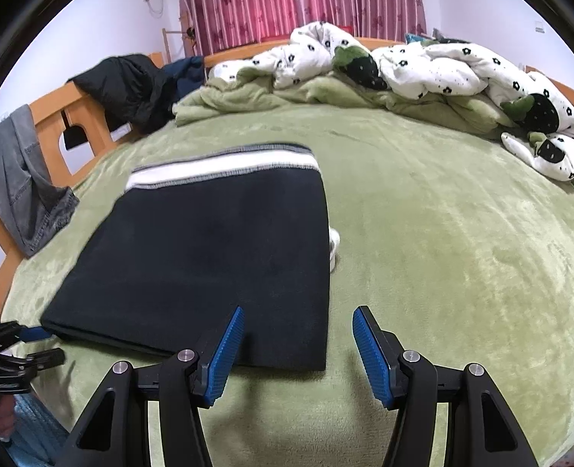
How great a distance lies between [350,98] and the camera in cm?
60.5

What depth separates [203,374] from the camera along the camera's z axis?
0.066 meters

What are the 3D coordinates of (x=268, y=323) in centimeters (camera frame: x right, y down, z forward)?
(-1.2, 5.7, 14.0)

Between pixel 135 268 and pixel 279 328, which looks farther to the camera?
pixel 135 268

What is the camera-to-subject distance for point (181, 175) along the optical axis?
28.0 cm

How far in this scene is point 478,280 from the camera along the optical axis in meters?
0.167

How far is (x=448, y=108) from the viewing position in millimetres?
483

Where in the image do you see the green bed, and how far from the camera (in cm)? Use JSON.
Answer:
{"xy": [445, 239], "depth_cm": 21.3}

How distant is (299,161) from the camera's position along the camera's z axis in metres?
0.251

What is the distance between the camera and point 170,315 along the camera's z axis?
0.483 ft

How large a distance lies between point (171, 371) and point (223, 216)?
16.4 cm

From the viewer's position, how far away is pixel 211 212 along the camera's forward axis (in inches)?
8.71

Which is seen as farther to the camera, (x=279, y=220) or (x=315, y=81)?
(x=315, y=81)

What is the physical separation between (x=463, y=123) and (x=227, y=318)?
73.7cm

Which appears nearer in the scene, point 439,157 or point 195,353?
point 195,353

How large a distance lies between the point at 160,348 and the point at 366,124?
557 millimetres

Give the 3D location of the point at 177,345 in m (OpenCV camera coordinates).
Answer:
(-0.074, 0.072, 0.131)

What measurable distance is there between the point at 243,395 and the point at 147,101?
1.028 meters
